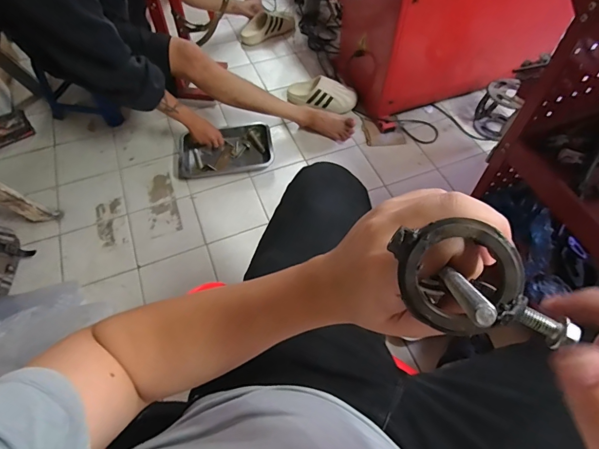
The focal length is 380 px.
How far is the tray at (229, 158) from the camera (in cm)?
130.1
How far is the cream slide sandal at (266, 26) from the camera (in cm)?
165.7
